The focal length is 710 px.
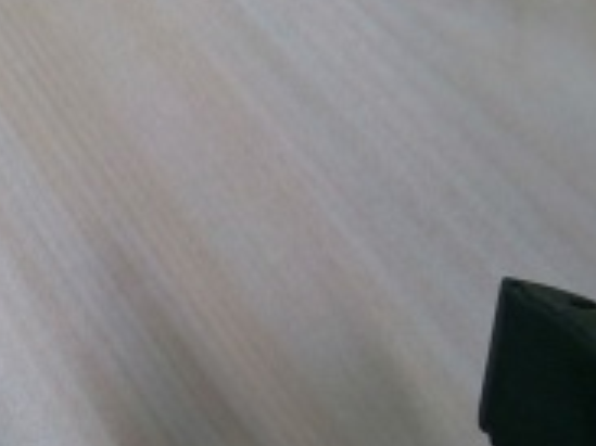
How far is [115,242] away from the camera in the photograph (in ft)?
0.445

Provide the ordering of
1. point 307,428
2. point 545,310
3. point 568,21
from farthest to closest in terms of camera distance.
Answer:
point 568,21 > point 307,428 > point 545,310

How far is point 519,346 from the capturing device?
93 millimetres

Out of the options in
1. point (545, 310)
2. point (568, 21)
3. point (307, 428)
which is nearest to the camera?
point (545, 310)

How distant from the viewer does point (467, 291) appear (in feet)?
0.454

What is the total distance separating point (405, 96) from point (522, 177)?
1.06 inches

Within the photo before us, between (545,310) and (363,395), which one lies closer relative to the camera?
(545,310)

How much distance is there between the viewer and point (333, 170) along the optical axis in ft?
0.466

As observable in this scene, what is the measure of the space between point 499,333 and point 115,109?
0.282ft

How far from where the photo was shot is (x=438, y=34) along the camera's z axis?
5.89 inches

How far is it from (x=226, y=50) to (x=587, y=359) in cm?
9.3

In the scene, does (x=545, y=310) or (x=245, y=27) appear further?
(x=245, y=27)

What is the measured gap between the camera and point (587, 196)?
14.4cm

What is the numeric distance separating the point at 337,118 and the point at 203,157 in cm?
2.7

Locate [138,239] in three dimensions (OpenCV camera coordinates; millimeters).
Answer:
(-31, 3, 136)

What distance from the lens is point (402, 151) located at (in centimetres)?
14.4

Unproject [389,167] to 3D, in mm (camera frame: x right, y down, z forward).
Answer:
(17, -11, 143)

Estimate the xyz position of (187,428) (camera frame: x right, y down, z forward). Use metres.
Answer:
(-0.021, 0.038, 0.129)

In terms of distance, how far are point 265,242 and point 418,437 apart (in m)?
0.045

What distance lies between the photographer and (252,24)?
148mm

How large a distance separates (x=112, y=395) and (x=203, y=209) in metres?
0.040

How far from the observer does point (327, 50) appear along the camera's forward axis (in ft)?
0.484

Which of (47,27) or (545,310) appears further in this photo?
(47,27)
